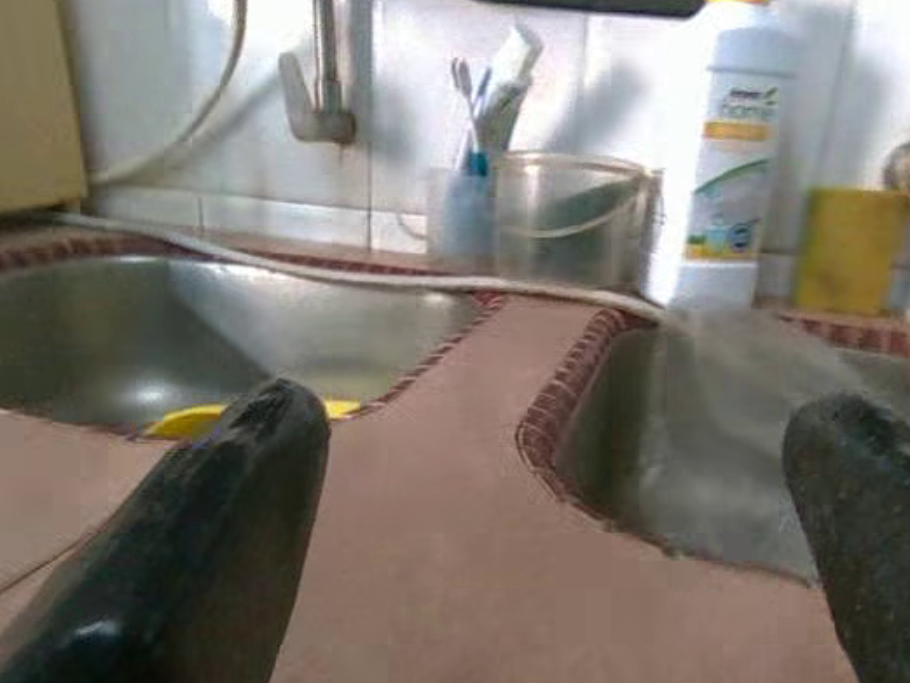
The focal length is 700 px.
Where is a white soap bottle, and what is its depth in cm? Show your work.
Location: (718, 187)
Edge pixels: (687, 134), (774, 150)
Size in pixels = √((774 - 687)² + (150 - 134)²) = 88 px
True size ≈ 6.2 cm
Distance from the camera = focal length · true size / size in pixels = 700 · 6.2 / 88 = 49.3 cm
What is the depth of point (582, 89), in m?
0.572
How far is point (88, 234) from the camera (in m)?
0.648
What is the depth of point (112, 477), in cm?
25.1
